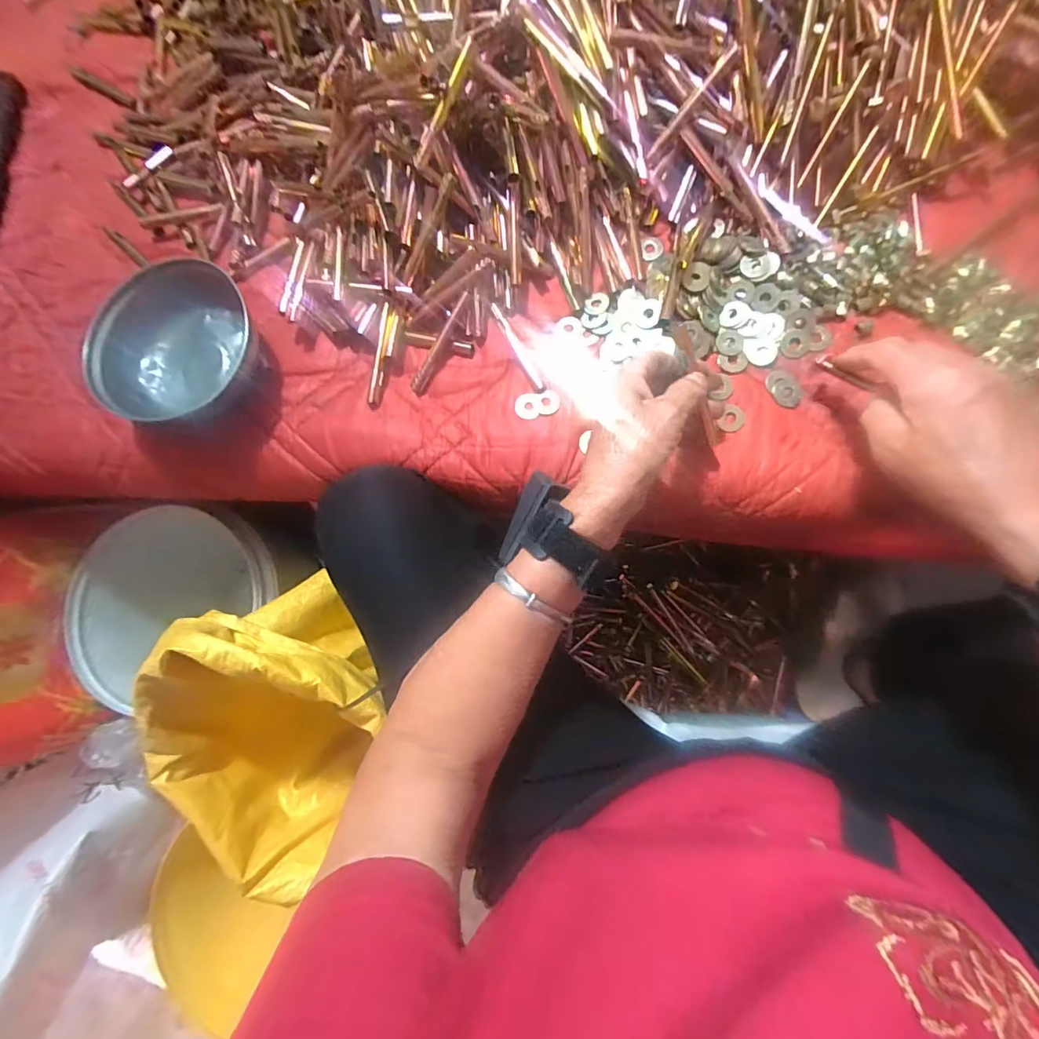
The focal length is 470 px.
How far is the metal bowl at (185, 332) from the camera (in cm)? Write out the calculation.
Endpoints: (81, 353), (266, 353)
True size ~ 15.9 cm
Size in pixels = 266 - 81 = 185 px
Distance = focal length * true size / size in pixels = 470 * 15.9 / 185 = 40.4 cm
